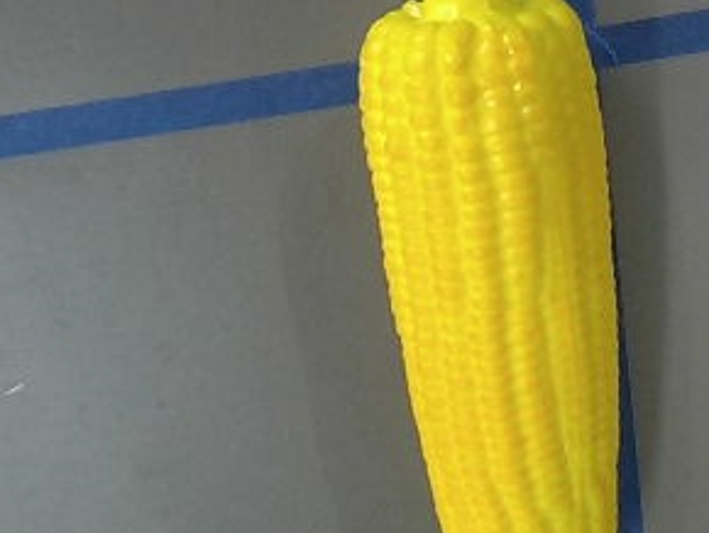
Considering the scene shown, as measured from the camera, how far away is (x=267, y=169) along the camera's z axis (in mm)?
272

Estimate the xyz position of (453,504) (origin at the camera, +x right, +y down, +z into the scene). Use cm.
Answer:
(2.3, 5.5, 26.1)

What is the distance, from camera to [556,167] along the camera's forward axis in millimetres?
226

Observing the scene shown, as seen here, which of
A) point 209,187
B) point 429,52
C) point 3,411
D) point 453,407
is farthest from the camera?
point 3,411

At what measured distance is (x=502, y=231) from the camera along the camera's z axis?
0.749 feet

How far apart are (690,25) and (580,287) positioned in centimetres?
7.1

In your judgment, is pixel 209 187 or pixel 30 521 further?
pixel 30 521

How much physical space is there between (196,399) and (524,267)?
102 mm

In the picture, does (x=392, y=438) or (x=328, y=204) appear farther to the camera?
(x=392, y=438)

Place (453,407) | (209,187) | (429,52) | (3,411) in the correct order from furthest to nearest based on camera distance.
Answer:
(3,411) > (209,187) > (453,407) > (429,52)

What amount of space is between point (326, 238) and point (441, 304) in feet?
0.16

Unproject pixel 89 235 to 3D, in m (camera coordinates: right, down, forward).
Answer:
(-0.064, -0.007, 0.278)

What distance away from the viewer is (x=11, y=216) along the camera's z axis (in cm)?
27.7

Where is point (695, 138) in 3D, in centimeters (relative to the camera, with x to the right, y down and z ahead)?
(8.2, -3.1, 26.7)

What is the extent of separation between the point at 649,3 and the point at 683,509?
13.5 cm

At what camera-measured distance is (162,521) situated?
304 millimetres

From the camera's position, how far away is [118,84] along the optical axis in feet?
0.87

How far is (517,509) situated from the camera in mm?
252

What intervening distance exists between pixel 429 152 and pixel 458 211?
0.044 ft

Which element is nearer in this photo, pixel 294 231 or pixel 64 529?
pixel 294 231

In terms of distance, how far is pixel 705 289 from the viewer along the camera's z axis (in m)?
0.28

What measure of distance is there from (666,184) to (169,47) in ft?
0.40

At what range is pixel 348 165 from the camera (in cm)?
27.1
